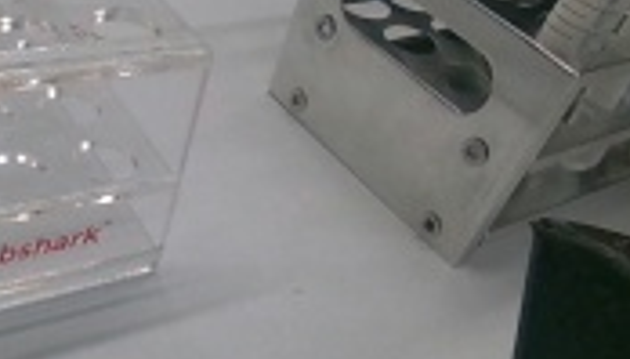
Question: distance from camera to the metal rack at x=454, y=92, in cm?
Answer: 25.7 cm.

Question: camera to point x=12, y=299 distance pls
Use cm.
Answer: 19.2 cm.

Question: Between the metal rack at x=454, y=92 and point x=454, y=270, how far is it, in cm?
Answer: 5.6 cm.

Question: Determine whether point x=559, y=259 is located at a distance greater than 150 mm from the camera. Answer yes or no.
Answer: No.

